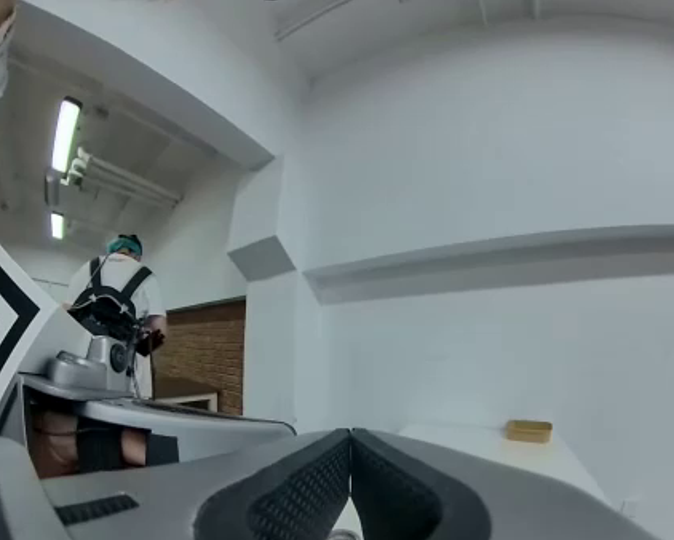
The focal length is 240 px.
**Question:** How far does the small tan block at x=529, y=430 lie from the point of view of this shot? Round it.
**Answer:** 60 centimetres.

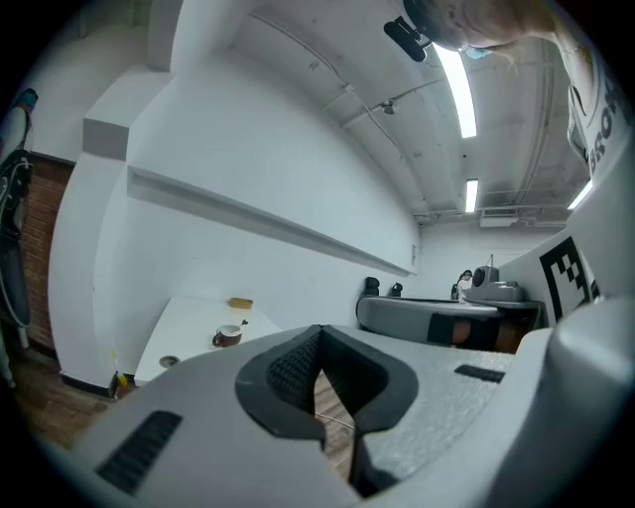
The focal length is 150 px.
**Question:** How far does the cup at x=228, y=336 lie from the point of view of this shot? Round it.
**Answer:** 47 centimetres.

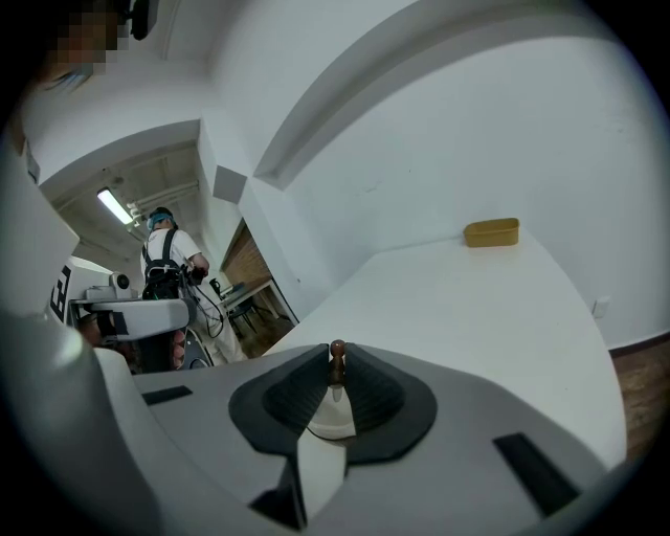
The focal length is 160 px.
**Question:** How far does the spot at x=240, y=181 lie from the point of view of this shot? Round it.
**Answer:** 89 centimetres.

